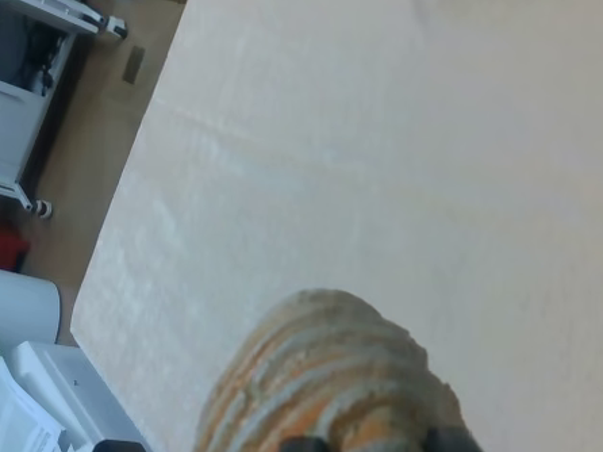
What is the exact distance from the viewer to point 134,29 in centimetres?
248.6

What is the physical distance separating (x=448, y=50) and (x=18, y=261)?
8.147 feet

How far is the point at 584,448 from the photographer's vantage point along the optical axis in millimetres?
320

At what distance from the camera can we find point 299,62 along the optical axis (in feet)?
1.78

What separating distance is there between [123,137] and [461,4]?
6.534ft

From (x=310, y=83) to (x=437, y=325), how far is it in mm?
202

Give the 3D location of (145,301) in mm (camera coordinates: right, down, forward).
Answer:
(-119, 58, 628)

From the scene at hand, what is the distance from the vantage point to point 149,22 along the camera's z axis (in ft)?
7.89

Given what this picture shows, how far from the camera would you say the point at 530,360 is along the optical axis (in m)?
0.35

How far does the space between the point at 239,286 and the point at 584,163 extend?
254mm

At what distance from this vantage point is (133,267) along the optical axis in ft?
2.15

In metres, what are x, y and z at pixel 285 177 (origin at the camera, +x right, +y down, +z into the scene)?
(-0.010, -0.031, 0.524)

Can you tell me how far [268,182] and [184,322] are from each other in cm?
12.0

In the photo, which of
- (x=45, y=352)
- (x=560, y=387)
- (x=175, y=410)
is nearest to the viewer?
(x=560, y=387)

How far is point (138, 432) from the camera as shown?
1.927 ft

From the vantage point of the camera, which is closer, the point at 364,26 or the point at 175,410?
the point at 364,26

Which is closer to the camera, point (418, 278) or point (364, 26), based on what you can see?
point (418, 278)

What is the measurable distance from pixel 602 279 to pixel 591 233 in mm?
21

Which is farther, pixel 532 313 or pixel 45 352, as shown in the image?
pixel 45 352

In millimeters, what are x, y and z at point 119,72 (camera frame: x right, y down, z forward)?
(-539, -455, 2494)

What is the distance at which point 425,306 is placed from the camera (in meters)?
0.41

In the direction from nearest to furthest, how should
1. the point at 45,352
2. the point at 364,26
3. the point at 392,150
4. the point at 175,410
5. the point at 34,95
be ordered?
the point at 392,150
the point at 364,26
the point at 175,410
the point at 45,352
the point at 34,95

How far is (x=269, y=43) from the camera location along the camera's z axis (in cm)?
57.7
